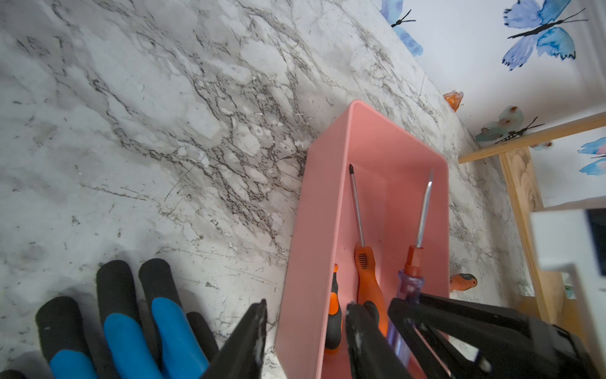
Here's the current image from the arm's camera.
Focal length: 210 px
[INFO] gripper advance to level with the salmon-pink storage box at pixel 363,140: 16.7 centimetres
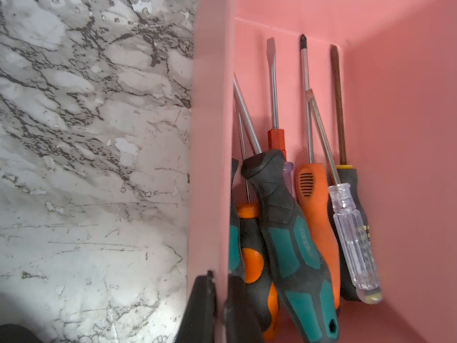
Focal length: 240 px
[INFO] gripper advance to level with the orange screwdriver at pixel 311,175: 8.4 centimetres
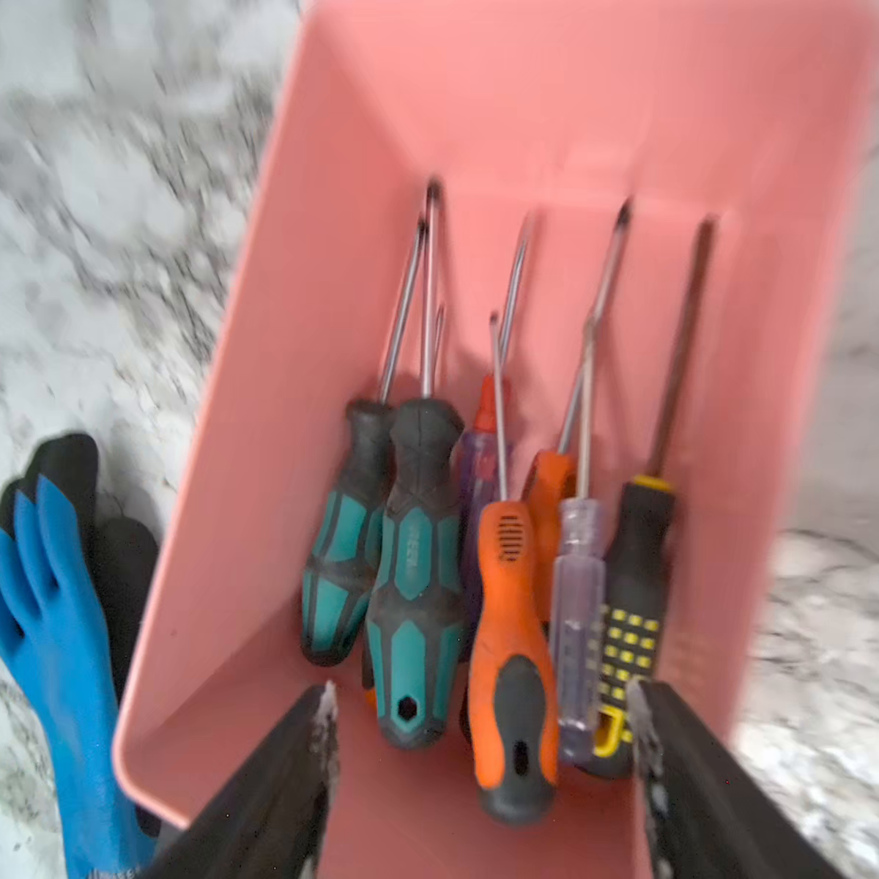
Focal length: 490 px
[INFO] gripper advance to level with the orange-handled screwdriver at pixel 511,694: 3.2 centimetres
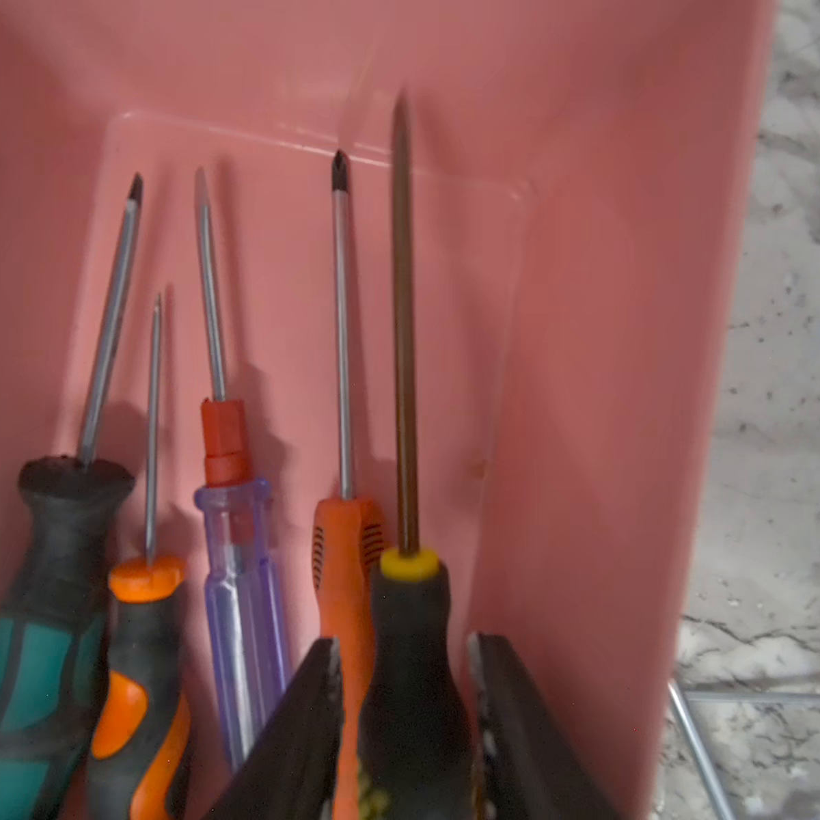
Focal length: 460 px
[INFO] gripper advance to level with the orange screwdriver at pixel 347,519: 3.3 centimetres
